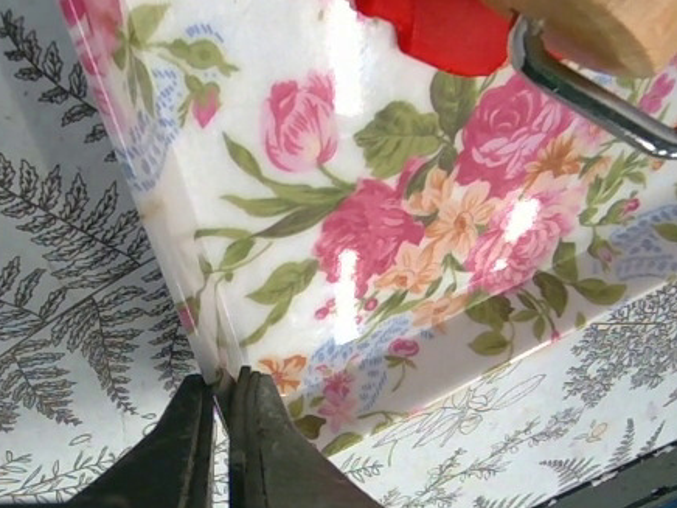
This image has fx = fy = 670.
(1) Checking: how far is the surface at <138, 457> from my camera right now, in centimetres? Tell me briefly.
Solution: Depth: 8.8 centimetres.
(2) What's the straight distance from the surface at <138, 457> over to the surface at <154, 244>, in centimetres? Tell me briefly.
Solution: Just about 4.6 centimetres.
(3) Looking at this photo, is the surface at <312, 308> farther from the camera than the surface at <134, 146>?
Solution: Yep
(4) Out of the surface at <468, 193> and the surface at <435, 477>, which one is the farther away? Tell me briefly.
Solution: The surface at <435, 477> is deeper.
(5) From the camera's point of view, is the surface at <154, 244> more than 20 centimetres away?
Solution: Nope
